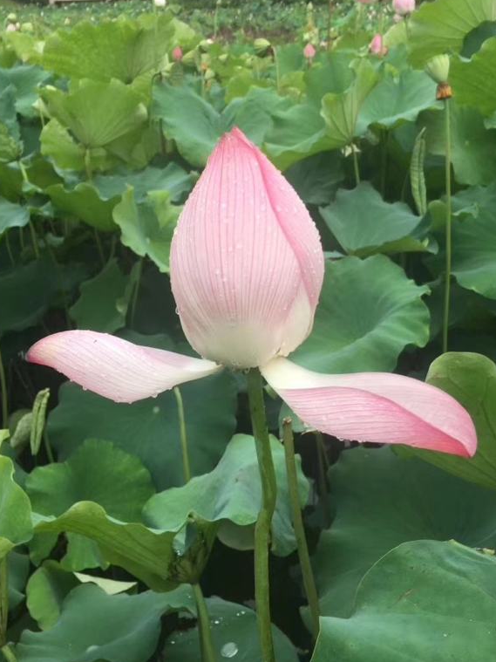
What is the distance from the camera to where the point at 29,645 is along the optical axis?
704 mm

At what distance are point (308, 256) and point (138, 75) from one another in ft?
3.50

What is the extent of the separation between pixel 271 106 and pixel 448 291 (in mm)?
510

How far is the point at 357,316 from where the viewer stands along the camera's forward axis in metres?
0.87

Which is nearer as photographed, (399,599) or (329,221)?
(399,599)

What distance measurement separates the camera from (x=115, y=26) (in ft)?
4.08

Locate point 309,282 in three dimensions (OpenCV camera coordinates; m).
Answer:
(0.03, -0.02, 0.41)

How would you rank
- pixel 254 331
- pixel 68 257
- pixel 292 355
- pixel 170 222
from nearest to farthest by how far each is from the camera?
pixel 254 331, pixel 292 355, pixel 170 222, pixel 68 257

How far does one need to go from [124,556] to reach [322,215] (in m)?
0.54

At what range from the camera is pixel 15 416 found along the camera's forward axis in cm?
107

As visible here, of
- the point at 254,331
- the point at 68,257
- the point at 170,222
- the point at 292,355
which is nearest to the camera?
the point at 254,331

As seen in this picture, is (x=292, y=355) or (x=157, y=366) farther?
(x=292, y=355)

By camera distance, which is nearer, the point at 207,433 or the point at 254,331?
the point at 254,331

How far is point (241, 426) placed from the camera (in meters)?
1.05

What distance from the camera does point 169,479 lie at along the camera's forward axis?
0.87 meters

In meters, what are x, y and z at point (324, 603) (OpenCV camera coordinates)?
(0.06, 0.23, 0.69)

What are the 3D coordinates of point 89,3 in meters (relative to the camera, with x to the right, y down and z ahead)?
(-4.90, -10.10, 24.73)

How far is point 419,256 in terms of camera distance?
1.10 metres

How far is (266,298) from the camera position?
0.39 meters

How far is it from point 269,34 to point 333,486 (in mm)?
11774

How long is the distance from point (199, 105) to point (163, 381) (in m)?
0.89

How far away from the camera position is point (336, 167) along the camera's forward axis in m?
1.21

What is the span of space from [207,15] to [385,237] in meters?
16.2
